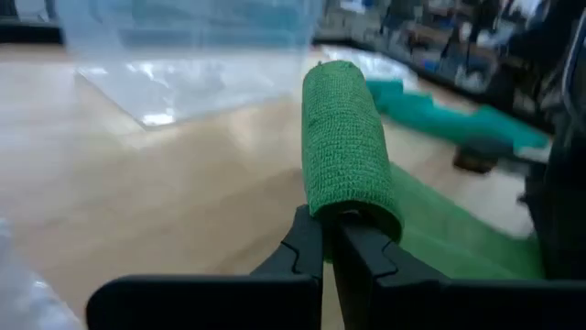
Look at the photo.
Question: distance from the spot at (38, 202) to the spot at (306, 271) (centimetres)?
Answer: I'd say 18.7 cm.

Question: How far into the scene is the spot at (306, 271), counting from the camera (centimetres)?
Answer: 6.1 cm.

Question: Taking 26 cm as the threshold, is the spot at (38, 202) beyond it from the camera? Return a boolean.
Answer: False

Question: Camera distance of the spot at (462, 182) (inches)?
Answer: That's 11.9 in.

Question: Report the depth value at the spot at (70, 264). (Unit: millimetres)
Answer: I'd estimate 146 mm.

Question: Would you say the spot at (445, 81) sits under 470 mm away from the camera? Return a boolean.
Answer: False

